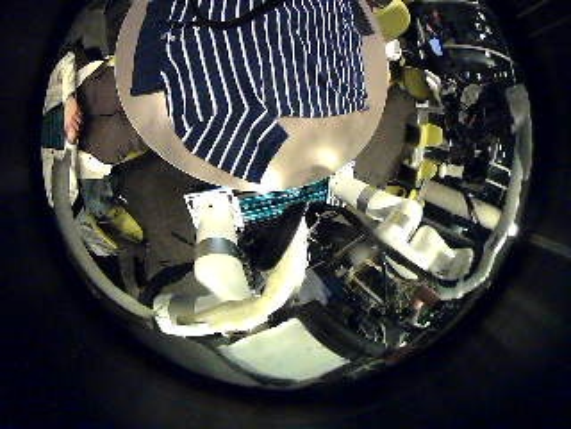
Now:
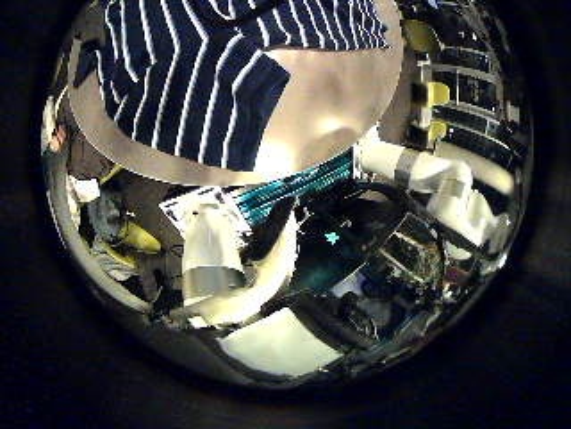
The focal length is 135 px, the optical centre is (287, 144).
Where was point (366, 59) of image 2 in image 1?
[345, 121]
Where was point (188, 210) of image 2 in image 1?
[205, 203]
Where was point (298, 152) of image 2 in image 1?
[285, 178]
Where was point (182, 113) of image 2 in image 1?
[227, 147]
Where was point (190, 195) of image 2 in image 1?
[210, 192]
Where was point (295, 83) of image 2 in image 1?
[291, 138]
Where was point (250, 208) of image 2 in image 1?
[247, 210]
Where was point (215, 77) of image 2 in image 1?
[248, 132]
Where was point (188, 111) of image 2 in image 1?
[230, 146]
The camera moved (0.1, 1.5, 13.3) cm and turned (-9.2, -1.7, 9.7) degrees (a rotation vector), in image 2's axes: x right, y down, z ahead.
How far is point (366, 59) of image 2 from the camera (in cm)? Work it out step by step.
Same point in image 1: (345, 121)
Lens distortion: too large to triangulate
Depth by eye ≈ 21.8 cm
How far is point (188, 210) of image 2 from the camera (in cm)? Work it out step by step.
Same point in image 1: (205, 203)
Lens distortion: too large to triangulate
Depth by eye ≈ 18.7 cm
